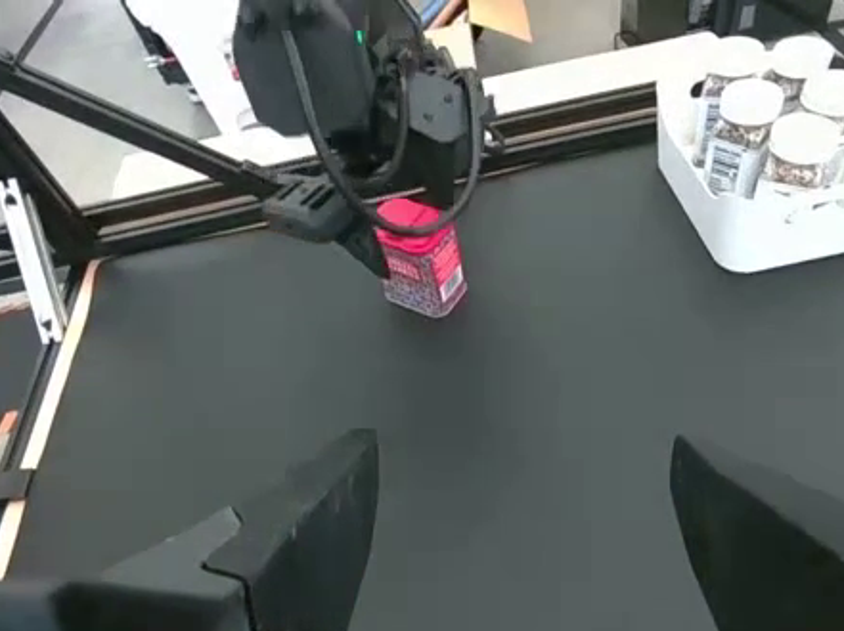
Horizontal direction for moving the lid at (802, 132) to the pink-lidded tin at (423, 287)? (left/right)
Answer:
left
Quick check: is the lid too wide for fingers that open to 2.2 centimeters? (Y/N)
Answer:
Y.
Should the pink-lidded tin at (423, 287) go down or up in the frame in order to reach the lid?
Answer:
up
